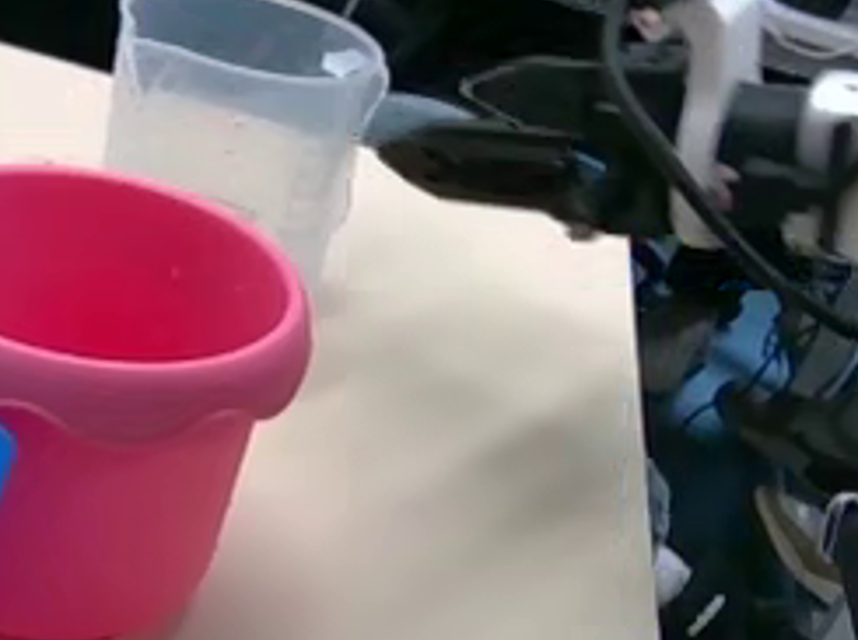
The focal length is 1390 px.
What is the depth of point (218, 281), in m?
0.367
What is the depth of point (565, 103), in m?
0.456
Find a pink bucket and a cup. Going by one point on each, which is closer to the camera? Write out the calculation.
Pink bucket: at (92, 309), depth ≈ 37.9 cm
Cup: at (250, 92), depth ≈ 43.7 cm
Compare the depths: 37.9 < 43.7
Closer to the camera: pink bucket
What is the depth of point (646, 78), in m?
0.440
